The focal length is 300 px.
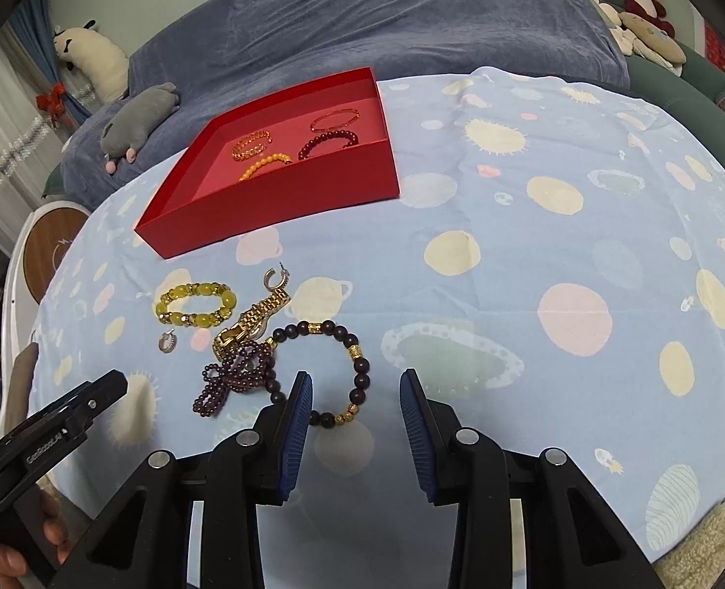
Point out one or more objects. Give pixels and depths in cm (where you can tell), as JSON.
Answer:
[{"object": "purple bead string", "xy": [237, 373]}, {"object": "gold watch band", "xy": [251, 322]}, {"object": "dark bead bracelet", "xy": [349, 373]}, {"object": "red box", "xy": [276, 207], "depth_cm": 22.1}, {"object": "yellow bead bracelet", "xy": [196, 304]}]

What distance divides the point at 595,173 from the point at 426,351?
0.731 ft

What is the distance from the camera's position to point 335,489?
0.399 feet

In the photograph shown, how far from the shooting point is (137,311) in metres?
0.232

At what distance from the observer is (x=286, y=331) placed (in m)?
0.173

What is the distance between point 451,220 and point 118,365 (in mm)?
300

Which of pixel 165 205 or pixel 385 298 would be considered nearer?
pixel 385 298

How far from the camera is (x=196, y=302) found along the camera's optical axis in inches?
8.42

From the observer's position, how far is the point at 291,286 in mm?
196

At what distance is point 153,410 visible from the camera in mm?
167

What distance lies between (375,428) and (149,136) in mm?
1315

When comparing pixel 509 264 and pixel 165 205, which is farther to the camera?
pixel 165 205

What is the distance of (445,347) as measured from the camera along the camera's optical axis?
5.84 inches

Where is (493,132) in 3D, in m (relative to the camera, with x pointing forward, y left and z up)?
(0.245, -0.128, 0.158)

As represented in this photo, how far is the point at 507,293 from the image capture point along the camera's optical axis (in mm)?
155

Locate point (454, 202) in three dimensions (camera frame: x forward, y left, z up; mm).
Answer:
(202, -66, 65)

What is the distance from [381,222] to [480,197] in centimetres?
7.5

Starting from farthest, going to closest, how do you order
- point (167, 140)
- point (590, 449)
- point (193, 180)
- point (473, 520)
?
1. point (167, 140)
2. point (193, 180)
3. point (590, 449)
4. point (473, 520)
